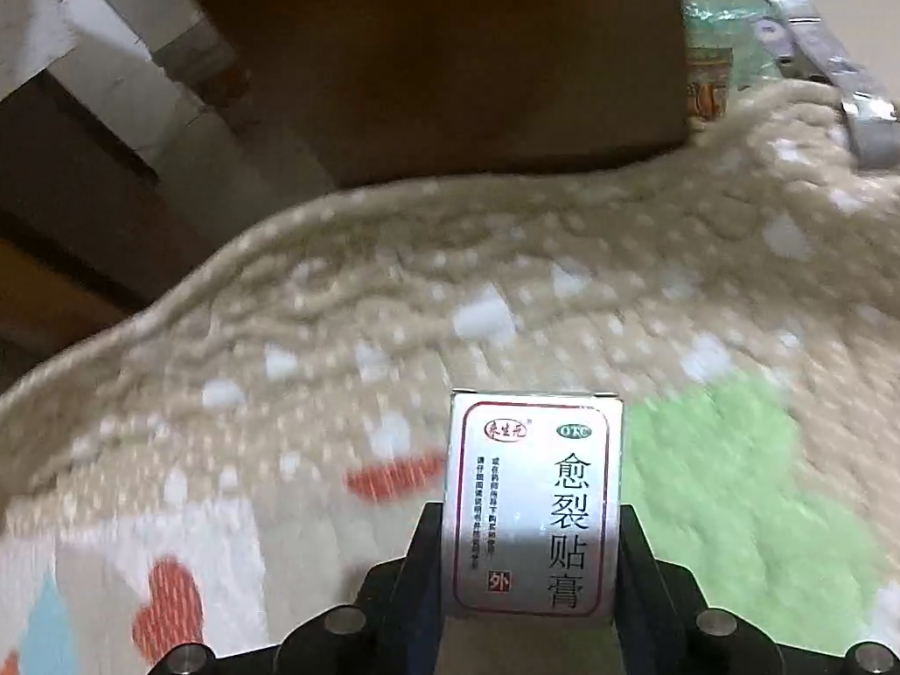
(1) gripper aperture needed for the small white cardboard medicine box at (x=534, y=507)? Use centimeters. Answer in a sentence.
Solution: From the image, the width of the small white cardboard medicine box at (x=534, y=507) is estimated at 3.2 cm.
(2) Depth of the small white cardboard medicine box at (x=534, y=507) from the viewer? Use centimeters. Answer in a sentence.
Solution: The range from the camera to the small white cardboard medicine box at (x=534, y=507) is 9.8 cm.
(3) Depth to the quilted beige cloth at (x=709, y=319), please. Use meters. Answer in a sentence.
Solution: Along the camera's viewing axis, the quilted beige cloth at (x=709, y=319) is 0.147 m out.
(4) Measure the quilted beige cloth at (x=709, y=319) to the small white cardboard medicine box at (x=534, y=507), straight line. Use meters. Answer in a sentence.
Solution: A string stretched from the quilted beige cloth at (x=709, y=319) to the small white cardboard medicine box at (x=534, y=507) would measure 0.082 m.
